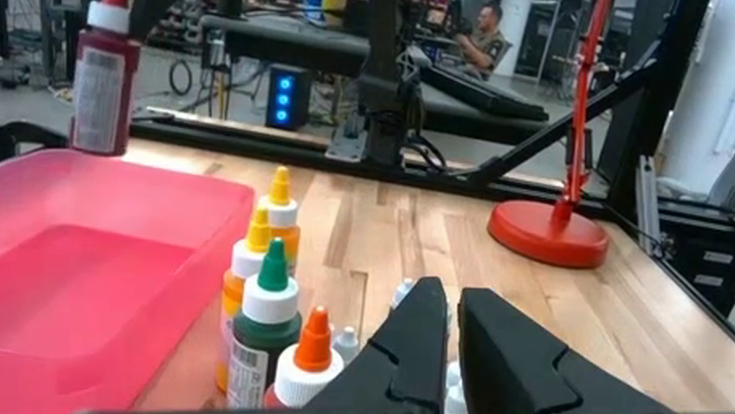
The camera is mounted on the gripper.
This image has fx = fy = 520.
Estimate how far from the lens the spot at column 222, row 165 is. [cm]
70.7
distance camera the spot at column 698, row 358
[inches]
17.3
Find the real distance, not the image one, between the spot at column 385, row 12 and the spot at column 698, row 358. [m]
0.510
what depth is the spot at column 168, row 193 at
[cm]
48.8
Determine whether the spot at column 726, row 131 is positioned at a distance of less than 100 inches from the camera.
no
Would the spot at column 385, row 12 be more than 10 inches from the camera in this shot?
yes
